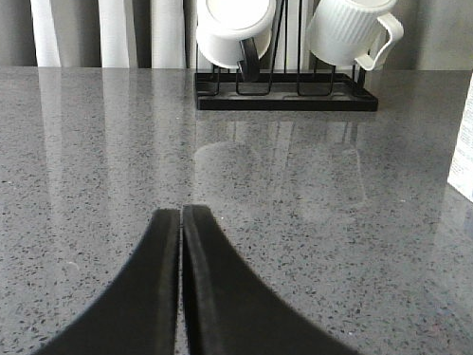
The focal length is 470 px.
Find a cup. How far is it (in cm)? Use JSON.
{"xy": [352, 15], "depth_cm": 50.9}
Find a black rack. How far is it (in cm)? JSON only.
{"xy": [316, 89], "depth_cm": 63.4}
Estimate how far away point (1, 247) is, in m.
0.315
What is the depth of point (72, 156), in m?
0.449
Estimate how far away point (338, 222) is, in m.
0.346
